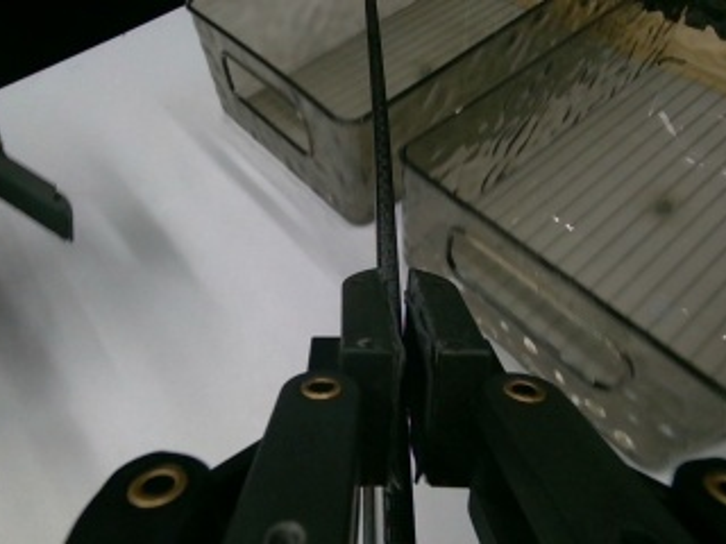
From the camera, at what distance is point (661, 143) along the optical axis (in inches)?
11.87

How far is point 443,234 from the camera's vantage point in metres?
0.210

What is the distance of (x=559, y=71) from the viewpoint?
258mm

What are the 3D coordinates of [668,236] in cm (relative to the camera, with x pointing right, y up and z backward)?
(16.0, 1.8, -26.4)

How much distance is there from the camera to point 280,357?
0.787 ft

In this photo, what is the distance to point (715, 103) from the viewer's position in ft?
1.045

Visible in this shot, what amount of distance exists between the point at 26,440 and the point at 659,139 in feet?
1.255

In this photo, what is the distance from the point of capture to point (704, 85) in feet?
1.081

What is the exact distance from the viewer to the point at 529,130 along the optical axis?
0.278 m

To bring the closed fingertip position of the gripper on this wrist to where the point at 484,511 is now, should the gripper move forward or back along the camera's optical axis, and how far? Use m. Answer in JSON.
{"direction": "back", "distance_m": 0.043}

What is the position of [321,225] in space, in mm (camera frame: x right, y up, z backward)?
(-24, 27, -284)

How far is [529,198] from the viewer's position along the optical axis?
0.285 metres

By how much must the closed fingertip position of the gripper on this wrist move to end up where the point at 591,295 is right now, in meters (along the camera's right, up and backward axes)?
(0.069, 0.001, -0.048)

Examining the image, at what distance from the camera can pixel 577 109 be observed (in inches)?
12.01

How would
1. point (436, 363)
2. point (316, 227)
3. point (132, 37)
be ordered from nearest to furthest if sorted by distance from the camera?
point (436, 363)
point (316, 227)
point (132, 37)

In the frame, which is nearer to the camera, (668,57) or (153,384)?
(153,384)

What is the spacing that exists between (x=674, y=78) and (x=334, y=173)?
249 millimetres

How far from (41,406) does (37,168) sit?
0.180m

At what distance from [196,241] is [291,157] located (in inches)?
2.93

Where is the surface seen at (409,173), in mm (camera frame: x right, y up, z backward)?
(19, 40, -201)

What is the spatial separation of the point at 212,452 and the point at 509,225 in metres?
0.191

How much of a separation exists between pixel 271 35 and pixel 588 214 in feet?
0.781

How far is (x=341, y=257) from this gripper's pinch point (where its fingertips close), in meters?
0.160

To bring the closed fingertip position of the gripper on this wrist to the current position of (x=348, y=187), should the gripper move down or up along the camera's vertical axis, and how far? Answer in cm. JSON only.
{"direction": "up", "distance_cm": 5.3}

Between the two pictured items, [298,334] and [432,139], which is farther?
[298,334]

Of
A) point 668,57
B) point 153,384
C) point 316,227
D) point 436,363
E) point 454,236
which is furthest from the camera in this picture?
point 668,57
